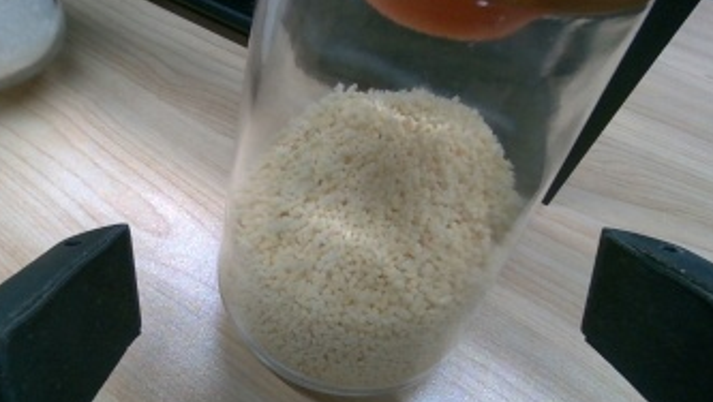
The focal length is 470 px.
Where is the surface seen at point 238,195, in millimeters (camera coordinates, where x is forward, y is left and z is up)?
(111, 29, 1)

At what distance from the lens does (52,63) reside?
20.1cm

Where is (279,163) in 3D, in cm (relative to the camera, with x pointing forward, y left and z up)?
(10.1, 1.7, 0.8)

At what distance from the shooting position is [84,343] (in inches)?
2.70

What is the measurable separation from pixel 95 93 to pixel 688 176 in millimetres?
285

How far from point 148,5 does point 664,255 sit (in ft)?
0.877

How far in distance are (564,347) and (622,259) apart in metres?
0.086

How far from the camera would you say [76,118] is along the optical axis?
18.3cm

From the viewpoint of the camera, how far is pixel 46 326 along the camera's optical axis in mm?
59

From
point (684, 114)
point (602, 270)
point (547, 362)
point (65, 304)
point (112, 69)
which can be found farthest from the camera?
point (684, 114)

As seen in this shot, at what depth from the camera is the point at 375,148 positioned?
9.3 centimetres

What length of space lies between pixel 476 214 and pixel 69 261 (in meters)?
0.077

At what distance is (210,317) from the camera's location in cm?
14.1

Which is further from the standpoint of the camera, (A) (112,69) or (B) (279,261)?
(A) (112,69)

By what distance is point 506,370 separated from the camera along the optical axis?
0.149 meters

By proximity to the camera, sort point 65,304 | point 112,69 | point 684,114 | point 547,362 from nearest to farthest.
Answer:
point 65,304 → point 547,362 → point 112,69 → point 684,114

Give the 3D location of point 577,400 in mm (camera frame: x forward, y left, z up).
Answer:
(147, -67, -62)

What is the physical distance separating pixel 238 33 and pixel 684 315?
0.776ft

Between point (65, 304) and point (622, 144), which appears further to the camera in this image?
point (622, 144)

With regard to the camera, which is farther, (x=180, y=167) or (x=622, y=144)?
(x=622, y=144)

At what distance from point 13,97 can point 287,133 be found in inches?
6.14

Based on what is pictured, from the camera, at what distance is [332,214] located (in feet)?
0.327

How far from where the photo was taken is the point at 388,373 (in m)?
0.114
